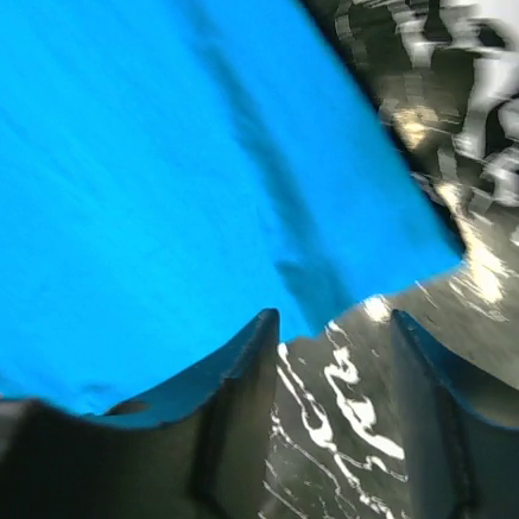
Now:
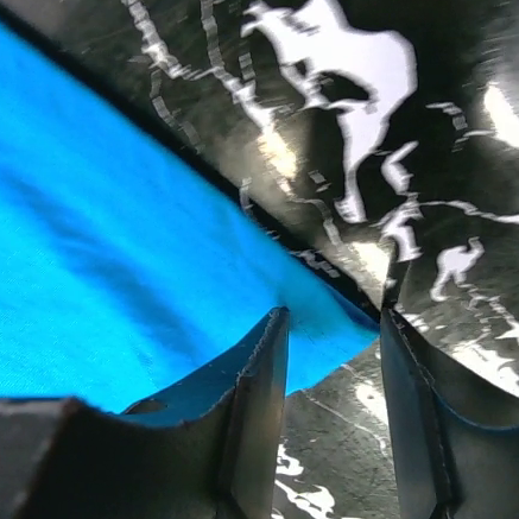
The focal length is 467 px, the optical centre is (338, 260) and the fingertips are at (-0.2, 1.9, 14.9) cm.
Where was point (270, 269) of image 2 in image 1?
[387, 180]
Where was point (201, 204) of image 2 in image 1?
[349, 110]
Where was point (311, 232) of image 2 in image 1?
[429, 157]
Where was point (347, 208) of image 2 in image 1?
[459, 141]
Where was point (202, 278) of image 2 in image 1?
[327, 172]
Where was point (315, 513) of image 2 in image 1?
[354, 424]
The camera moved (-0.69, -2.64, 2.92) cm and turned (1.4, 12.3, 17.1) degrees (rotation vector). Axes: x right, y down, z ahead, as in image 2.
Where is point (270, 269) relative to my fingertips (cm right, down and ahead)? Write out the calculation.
In image 1: (387, 180)
Lens distortion: small
With the camera's turn undone = (387, 180) rotated by (-1.4, -12.3, -17.1) degrees = (264, 195)
Parallax in y = 195 - 269 = -74 px
Pixels from centre = 195 - 260 = -65 px
Depth = (focal length * move down - pixels from centre * move ahead) / parallax = (467 * (-2.64) - (-65) * 2.92) / (-74) = (-1232.88 - (-189.8)) / (-74) = -1043.08 / (-74) = 14.1 cm
Right of the camera = (x - centre x) * depth / focal length = (270 - 338) * 14.1 / 467 = -2.1 cm
Down from the camera = (y - centre y) * depth / focal length = (269 - 260) * 14.1 / 467 = 0.3 cm
From the fingertips = (right, down, depth) - fingertips = (-2.1, 0.3, 14.1) - (-0.2, 1.9, 14.9) = (-1.9, -1.6, -0.8) cm
Would the fingertips close on that exact spot? maybe
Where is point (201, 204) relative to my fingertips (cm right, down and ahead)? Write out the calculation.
In image 1: (349, 110)
Lens distortion: small
With the camera's turn undone = (349, 110) rotated by (-1.4, -12.3, -17.1) degrees = (205, 137)
Parallax in y = 137 - 204 = -67 px
Pixels from centre = 137 - 260 = -123 px
Depth = (focal length * move down - pixels from centre * move ahead) / parallax = (467 * (-2.64) - (-123) * 2.92) / (-67) = (-1232.88 - (-359.16)) / (-67) = -873.72 / (-67) = 13.0 cm
Right of the camera = (x - centre x) * depth / focal length = (201 - 338) * 13.0 / 467 = -3.8 cm
Down from the camera = (y - centre y) * depth / focal length = (204 - 260) * 13.0 / 467 = -1.6 cm
From the fingertips = (right, down, depth) - fingertips = (-3.8, -1.6, 13.0) - (-0.2, 1.9, 14.9) = (-3.6, -3.5, -1.9) cm
Would the fingertips close on that exact spot? no
